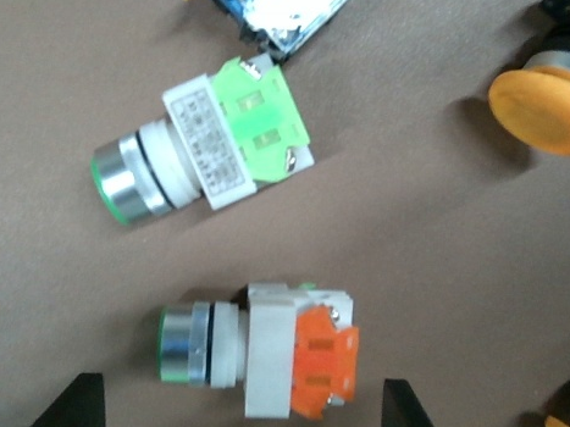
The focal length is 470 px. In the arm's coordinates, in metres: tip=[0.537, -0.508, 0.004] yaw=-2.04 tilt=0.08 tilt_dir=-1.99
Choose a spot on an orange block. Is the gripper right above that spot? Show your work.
Orange block: at (270, 351)
Going straight down, the gripper lands at: (243, 393)
Gap right in the image ~ 0.008 m
Gap up in the image ~ 0.026 m
Image right, in the arm's axes = (cos(yaw), sin(yaw)) = (cos(-2.04), sin(-2.04)) = (-0.452, -0.892)
Image up, in the arm's axes = (-sin(yaw), cos(yaw)) = (0.892, -0.452)
Move = gap right * image right + gap up * image up = 0.008 * (-0.452, -0.892) + 0.026 * (0.892, -0.452) = (0.020, -0.019) m
New position = tip + move = (0.537, -0.508) + (0.020, -0.019) = (0.557, -0.527) m
Distance to move = sqrt(0.020**2 + (-0.019)**2) = 0.028 m
Lined up (within 0.02 m)? 0.028 >= 0.02, so no
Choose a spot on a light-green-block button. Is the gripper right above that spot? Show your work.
Light-green-block button: at (208, 143)
Going straight down, the gripper lands at: (243, 393)
Gap right in the image ~ -0.009 m
Gap up in the image ~ 0.088 m
Image right, in the arm's axes = (cos(yaw), sin(yaw)) = (cos(-2.04), sin(-2.04)) = (-0.452, -0.892)
Image up, in the arm's axes = (-sin(yaw), cos(yaw)) = (0.892, -0.452)
Move = gap right * image right + gap up * image up = -0.009 * (-0.452, -0.892) + 0.088 * (0.892, -0.452) = (0.083, -0.032) m
New position = tip + move = (0.537, -0.508) + (0.083, -0.032) = (0.620, -0.540) m
Distance to move = sqrt(0.083**2 + (-0.032)**2) = 0.089 m
Lined up (within 0.02 m)? 0.089 >= 0.02, so no
